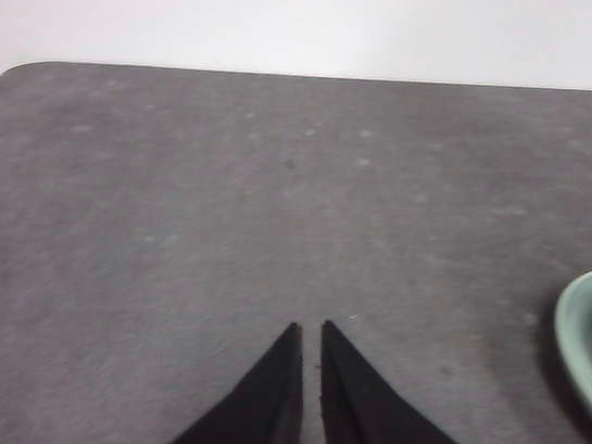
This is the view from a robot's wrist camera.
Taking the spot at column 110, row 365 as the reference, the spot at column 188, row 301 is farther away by 44 millimetres.
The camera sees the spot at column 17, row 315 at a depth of 298 millimetres.
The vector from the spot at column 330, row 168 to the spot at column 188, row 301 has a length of 221 millimetres.
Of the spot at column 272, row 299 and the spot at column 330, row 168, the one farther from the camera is the spot at column 330, row 168.
